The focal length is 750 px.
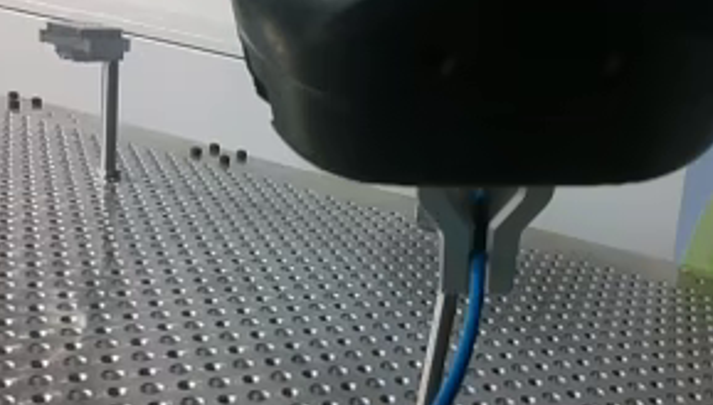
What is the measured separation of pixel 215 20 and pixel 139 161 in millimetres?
880

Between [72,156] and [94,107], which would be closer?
[72,156]

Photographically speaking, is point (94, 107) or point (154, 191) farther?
point (94, 107)

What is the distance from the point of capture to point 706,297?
534mm

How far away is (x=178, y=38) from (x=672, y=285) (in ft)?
3.143

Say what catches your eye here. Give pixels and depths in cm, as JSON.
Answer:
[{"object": "flat-topped post", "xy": [112, 107], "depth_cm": 59.9}, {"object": "slim upright metal post", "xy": [430, 366], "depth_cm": 26.9}]

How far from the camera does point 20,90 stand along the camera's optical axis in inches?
55.92

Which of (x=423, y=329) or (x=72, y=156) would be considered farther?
(x=72, y=156)

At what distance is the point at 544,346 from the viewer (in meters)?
0.416

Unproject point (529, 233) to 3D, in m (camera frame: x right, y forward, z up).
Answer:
(0.147, 0.628, -0.026)

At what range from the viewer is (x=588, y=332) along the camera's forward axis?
0.445 m

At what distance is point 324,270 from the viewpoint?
19.07 inches

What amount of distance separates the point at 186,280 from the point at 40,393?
0.135 meters

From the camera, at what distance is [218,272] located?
1.519ft

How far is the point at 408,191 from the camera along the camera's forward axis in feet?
2.266

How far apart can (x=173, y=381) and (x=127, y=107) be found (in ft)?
3.516

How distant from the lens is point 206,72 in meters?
1.256

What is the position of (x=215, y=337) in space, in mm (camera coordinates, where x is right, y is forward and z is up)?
(-70, 379, -68)
